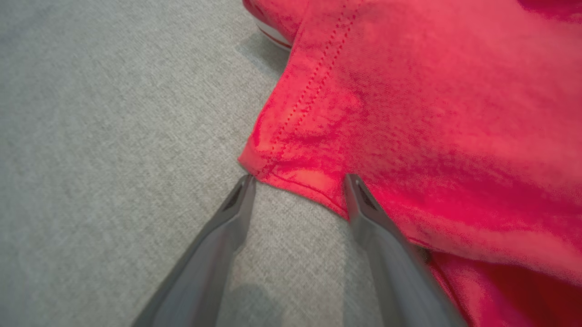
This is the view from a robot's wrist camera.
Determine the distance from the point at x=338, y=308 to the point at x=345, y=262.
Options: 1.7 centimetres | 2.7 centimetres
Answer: 1.7 centimetres
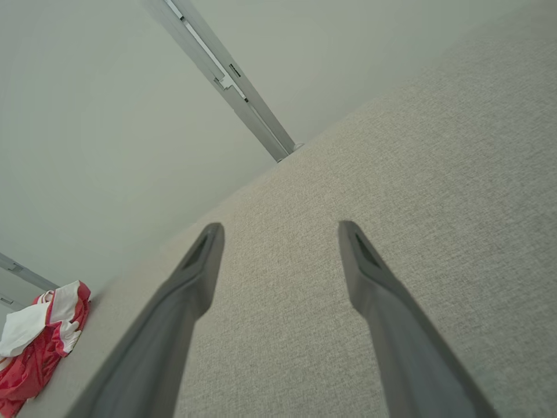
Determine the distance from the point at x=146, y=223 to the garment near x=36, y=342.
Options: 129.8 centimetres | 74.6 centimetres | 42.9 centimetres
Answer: 42.9 centimetres
